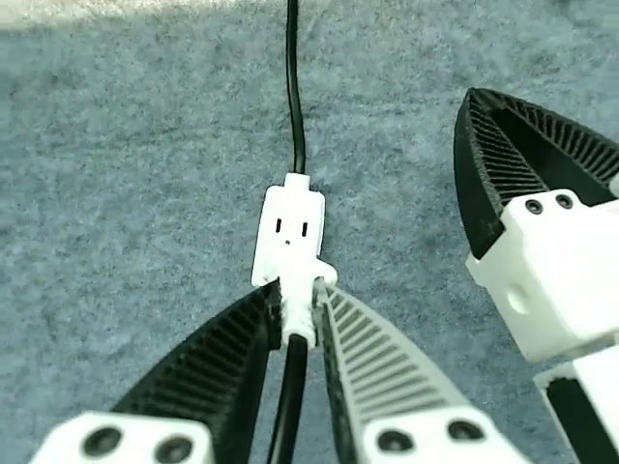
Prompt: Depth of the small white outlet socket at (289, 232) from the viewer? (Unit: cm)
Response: Approx. 19.4 cm.

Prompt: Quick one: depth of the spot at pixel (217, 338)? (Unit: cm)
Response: Approx. 10.5 cm.

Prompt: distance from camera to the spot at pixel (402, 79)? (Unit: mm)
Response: Approx. 216 mm.

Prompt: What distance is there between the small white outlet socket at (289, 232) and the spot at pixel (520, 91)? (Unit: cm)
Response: Approx. 13.9 cm.

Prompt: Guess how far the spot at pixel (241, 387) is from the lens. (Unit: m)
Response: Approx. 0.092 m.

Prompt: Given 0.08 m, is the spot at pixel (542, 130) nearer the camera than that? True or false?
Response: False.

